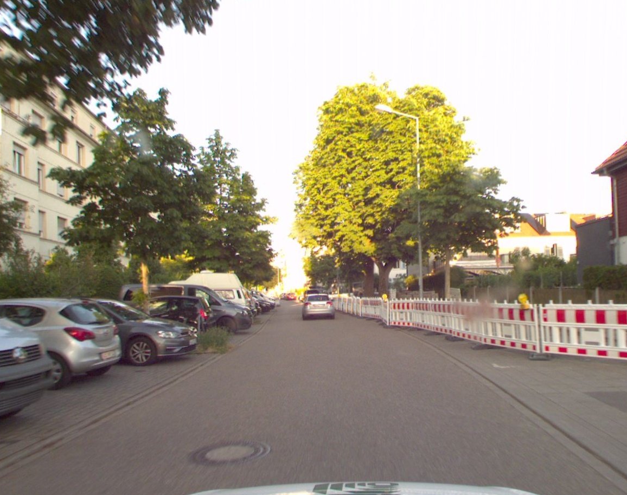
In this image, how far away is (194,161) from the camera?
14954 millimetres

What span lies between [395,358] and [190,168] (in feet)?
26.0

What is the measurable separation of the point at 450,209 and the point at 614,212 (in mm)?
7279

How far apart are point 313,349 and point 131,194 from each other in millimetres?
6066

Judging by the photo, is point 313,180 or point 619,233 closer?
point 619,233

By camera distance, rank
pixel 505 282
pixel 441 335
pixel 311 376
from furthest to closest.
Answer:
pixel 505 282, pixel 441 335, pixel 311 376

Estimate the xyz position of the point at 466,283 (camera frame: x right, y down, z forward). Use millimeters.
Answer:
(9968, 2305, 33065)

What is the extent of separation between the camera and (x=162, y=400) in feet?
24.9

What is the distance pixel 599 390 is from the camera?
6788 mm

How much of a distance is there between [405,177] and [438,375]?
929 inches

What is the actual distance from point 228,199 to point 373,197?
44.5ft

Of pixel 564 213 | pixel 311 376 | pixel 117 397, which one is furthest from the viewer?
pixel 564 213

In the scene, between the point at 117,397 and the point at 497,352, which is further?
the point at 497,352

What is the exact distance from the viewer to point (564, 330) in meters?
15.0

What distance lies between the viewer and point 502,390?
730cm

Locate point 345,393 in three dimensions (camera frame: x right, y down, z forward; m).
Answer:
(0.48, 2.01, 7.19)

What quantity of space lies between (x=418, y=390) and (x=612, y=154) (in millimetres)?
18386

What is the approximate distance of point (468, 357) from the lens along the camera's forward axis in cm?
1074

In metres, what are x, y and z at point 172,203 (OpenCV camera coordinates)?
(-4.15, -1.28, 16.28)

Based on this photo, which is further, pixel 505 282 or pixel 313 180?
pixel 313 180

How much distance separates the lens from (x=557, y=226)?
168 ft

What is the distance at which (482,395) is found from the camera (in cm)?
692

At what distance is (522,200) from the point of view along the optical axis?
19898 millimetres
